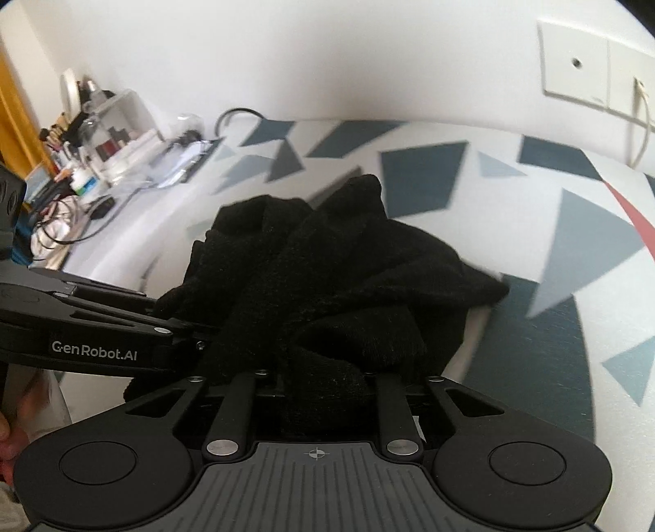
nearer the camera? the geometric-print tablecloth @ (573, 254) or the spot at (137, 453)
It looks like the spot at (137, 453) is nearer.
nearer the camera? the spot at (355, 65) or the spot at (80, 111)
It looks like the spot at (355, 65) is nearer.
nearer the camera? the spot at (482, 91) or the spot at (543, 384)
It looks like the spot at (543, 384) is nearer.
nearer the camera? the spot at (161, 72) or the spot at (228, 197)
It looks like the spot at (228, 197) is nearer.
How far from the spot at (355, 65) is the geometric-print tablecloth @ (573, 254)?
Around 36cm.
